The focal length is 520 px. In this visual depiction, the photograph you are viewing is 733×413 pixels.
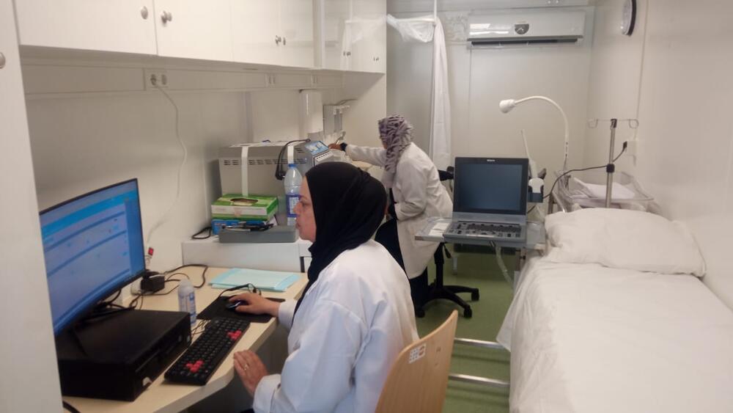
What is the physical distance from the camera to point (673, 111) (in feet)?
8.20

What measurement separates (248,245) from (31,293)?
1406 millimetres

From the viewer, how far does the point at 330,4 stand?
2.78 meters

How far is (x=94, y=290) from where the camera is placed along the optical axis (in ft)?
4.66

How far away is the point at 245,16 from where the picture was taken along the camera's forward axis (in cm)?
179

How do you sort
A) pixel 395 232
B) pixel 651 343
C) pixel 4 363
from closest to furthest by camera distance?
pixel 4 363 → pixel 651 343 → pixel 395 232

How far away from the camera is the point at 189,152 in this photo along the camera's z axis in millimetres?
2234

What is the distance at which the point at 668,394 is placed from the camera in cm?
133

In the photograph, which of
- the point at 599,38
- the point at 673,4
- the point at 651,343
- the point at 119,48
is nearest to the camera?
the point at 119,48

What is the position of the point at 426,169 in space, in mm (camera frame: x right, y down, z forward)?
(369, -224, 3166)

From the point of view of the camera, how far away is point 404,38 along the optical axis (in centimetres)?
452

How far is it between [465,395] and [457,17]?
346 cm

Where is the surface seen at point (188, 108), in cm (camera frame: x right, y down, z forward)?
(-76, -42, 221)

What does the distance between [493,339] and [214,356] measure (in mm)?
2097

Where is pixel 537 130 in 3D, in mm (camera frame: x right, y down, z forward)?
(1584, -699, 4797)

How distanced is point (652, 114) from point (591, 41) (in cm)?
204

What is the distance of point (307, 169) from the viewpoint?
237 cm

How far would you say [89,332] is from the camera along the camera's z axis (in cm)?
139

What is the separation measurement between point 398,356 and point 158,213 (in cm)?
125

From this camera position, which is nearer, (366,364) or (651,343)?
(366,364)

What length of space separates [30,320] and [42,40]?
533 mm

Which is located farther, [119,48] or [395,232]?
[395,232]

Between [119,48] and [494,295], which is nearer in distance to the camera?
[119,48]
